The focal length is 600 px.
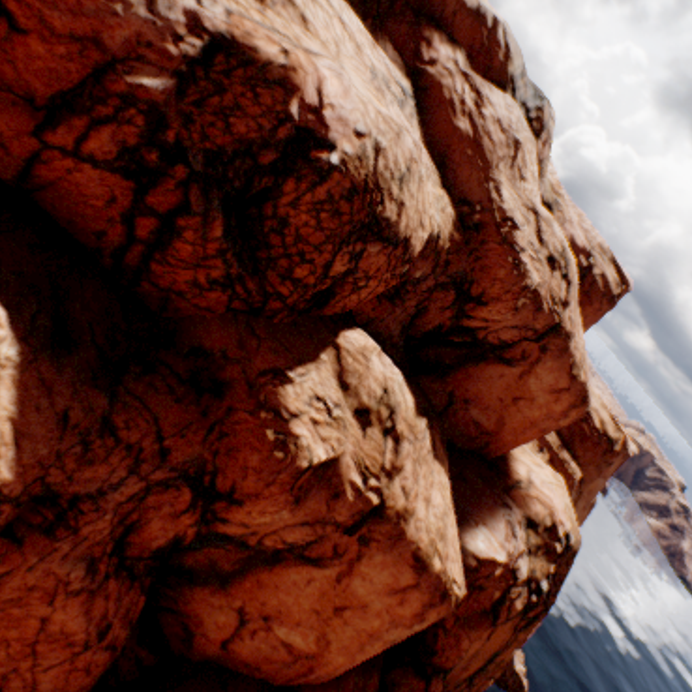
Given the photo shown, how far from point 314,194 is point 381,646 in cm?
1981

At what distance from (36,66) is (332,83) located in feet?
28.4

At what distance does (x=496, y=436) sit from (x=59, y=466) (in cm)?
2642

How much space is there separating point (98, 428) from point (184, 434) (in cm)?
333

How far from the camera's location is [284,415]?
20.7 m

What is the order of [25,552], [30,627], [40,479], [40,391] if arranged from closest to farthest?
[40,391] < [40,479] < [25,552] < [30,627]

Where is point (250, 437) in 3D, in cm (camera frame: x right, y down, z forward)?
(-309, 291, 1998)

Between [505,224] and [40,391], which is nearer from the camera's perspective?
[40,391]

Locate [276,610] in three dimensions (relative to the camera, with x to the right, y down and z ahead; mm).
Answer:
(-2760, 10510, 25336)

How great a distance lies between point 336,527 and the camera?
896 inches

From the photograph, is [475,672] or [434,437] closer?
[434,437]

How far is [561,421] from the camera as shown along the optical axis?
37369mm

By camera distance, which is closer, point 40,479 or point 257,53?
point 40,479

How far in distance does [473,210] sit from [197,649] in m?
23.3

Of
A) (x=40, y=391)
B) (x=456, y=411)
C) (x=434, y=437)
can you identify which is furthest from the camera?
(x=456, y=411)

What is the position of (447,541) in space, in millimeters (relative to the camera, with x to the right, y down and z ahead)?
(4542, 8542, 27579)

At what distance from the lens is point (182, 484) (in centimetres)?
2027

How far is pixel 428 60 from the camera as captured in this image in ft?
93.3

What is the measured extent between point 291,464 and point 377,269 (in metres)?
7.76

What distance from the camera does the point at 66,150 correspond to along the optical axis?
16.3m

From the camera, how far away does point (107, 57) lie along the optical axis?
15.8m

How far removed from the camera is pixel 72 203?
56.4 feet

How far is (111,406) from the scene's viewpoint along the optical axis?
17225 mm
